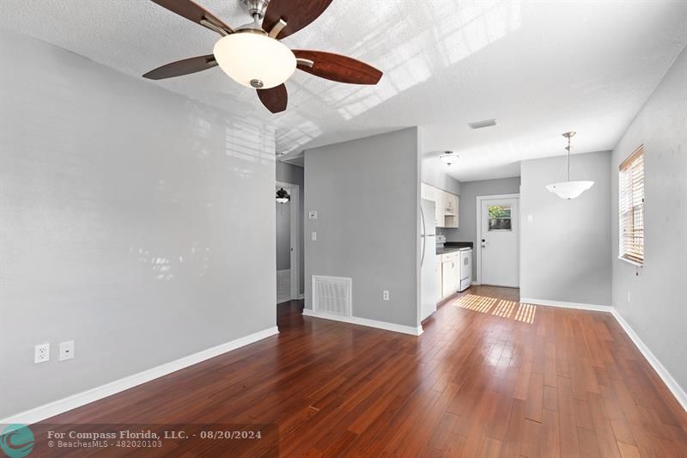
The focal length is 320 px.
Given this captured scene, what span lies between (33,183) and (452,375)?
134 inches

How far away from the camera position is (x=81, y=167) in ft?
7.77

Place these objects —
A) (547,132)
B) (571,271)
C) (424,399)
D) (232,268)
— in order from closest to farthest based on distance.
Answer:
1. (424,399)
2. (232,268)
3. (547,132)
4. (571,271)

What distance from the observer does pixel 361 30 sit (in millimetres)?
2055

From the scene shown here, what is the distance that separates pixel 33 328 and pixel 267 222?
2.18 m

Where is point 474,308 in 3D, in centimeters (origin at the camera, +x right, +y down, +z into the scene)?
(208, 127, 516)

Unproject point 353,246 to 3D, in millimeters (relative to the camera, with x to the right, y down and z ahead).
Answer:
(134, 233, 4395)

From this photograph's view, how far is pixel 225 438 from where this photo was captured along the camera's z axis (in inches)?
76.5

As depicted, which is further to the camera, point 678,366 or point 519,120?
point 519,120

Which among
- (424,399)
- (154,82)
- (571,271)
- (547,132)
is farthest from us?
(571,271)

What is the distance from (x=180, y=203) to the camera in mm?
2984

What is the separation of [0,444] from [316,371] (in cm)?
200

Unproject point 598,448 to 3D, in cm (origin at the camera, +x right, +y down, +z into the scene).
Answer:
(144, 124, 183)

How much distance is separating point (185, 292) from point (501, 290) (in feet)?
20.2

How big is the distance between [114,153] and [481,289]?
22.0 feet

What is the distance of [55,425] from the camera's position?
82.6 inches

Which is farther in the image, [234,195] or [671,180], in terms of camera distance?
[234,195]

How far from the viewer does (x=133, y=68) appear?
8.32 ft

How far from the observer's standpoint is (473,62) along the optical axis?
241 cm

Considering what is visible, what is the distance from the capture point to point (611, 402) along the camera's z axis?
232 cm

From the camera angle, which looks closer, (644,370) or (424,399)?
(424,399)

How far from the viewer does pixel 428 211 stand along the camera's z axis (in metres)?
4.65

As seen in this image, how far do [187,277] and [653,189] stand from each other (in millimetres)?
4266
